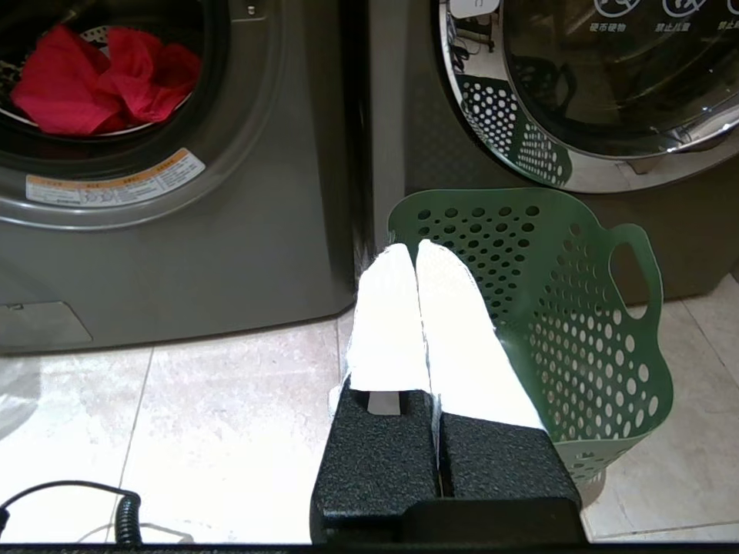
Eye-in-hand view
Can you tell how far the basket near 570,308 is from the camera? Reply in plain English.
From the lens, the basket near 570,308 is about 0.705 meters away.
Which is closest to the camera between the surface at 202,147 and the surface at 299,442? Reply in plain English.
Comparing the surface at 202,147 and the surface at 299,442, the smaller distance from the camera belongs to the surface at 202,147.
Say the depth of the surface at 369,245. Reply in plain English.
The camera sees the surface at 369,245 at a depth of 0.808 meters.
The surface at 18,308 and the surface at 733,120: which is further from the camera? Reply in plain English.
Ranking the surface at 18,308 and the surface at 733,120 by depth, the farther comes out as the surface at 18,308.
